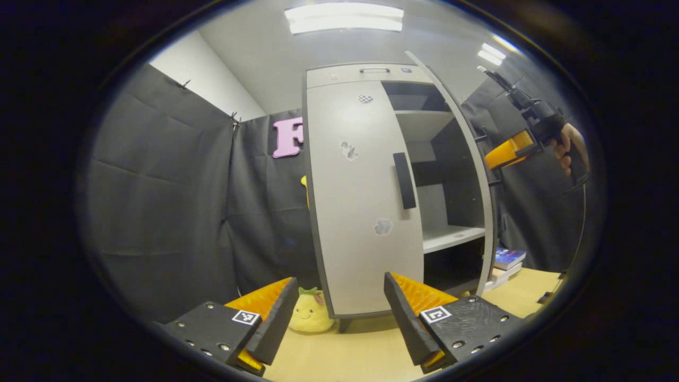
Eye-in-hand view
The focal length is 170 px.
> At what distance from the camera does the spot at pixel (291, 242) appear? Reply in plain English.
Roughly 89.8 cm from the viewpoint.
> checking depth order, the spot at pixel (408, 267) or the spot at pixel (422, 124) nearer the camera? Reply in plain English.
Closer: the spot at pixel (408, 267)
> Estimate the true distance between the spot at pixel (349, 181) and the spot at pixel (422, 124). Reply in plain English.
Around 39.4 cm.
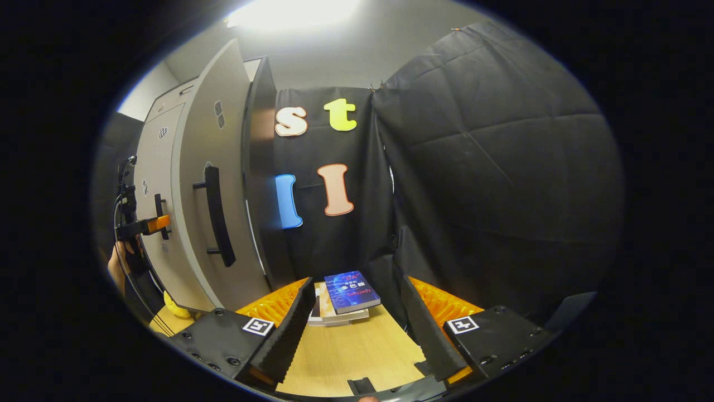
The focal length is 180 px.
> At what distance from the camera does the spot at pixel (363, 167) appear? Reply in plain English.
Roughly 110.0 cm from the viewpoint.
> checking depth order, the spot at pixel (375, 226) or the spot at pixel (440, 151) nearer the camera? Reply in plain English.
Closer: the spot at pixel (440, 151)
> Estimate the true distance between the spot at pixel (375, 226) and the spot at pixel (463, 237). Reply in plain English.
Around 56.7 cm.
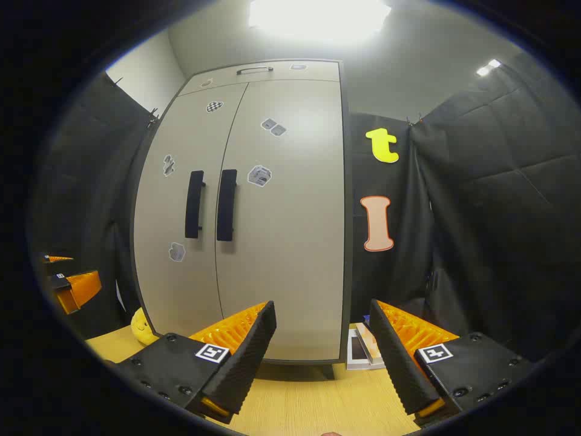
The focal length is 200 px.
> At what distance from the camera does the spot at pixel (251, 247) appear? Reply in plain English.
Roughly 35.0 cm from the viewpoint.
> checking depth order, the spot at pixel (250, 175) or the spot at pixel (425, 292) nearer the camera? Reply in plain English.
Closer: the spot at pixel (250, 175)
> Estimate the true distance between the spot at pixel (251, 247) and the spot at pixel (313, 96). Reply in plain English.
Around 41.3 cm.
